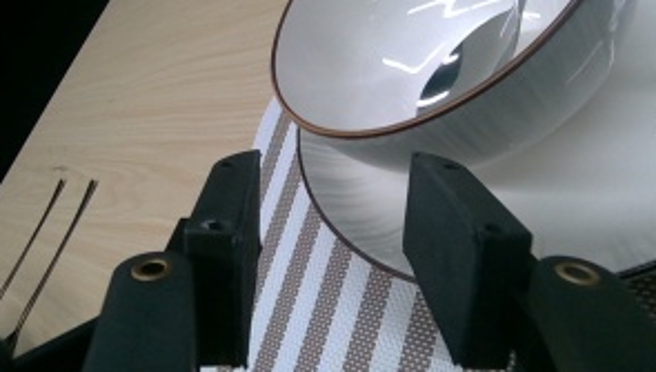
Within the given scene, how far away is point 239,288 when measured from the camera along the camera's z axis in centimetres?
7.5

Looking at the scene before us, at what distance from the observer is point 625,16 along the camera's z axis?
127 millimetres

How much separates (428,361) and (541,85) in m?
0.101

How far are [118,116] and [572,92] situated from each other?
0.418 m

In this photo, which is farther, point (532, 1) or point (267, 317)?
point (267, 317)

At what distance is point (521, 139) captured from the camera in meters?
0.133

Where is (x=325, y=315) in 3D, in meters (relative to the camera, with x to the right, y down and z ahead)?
(-0.002, 0.053, 0.205)

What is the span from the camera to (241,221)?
76mm

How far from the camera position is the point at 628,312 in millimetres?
64

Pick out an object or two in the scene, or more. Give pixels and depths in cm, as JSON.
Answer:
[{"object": "wide white plate", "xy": [594, 188], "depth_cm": 15.6}, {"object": "white brown-rimmed bowl", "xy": [394, 10], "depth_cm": 19.0}]

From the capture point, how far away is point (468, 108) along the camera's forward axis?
11.6cm

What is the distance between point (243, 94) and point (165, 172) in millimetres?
82

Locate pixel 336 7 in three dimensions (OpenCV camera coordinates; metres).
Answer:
(0.003, -0.071, 0.188)

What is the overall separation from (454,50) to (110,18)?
608 mm

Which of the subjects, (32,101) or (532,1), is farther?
(32,101)

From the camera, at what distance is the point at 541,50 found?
11.0cm

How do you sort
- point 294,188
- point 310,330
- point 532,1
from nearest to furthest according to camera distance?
point 532,1
point 310,330
point 294,188

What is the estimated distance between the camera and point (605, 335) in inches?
2.34
